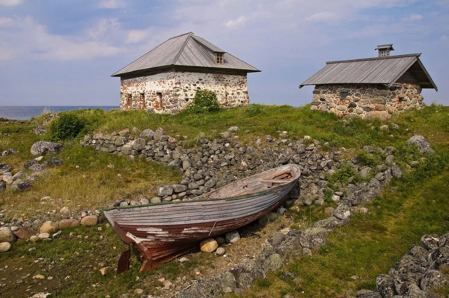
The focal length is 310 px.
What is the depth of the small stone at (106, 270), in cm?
839.1
